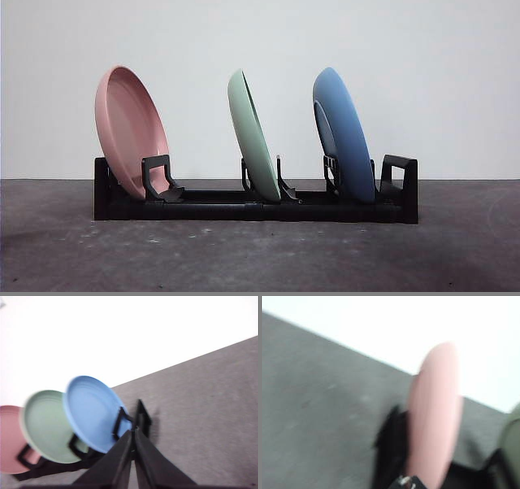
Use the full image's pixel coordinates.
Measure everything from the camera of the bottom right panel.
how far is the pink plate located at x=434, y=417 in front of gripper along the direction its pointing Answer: Around 168 millimetres to go.
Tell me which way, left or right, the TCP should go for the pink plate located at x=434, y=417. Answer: The pink plate located at x=434, y=417? right.
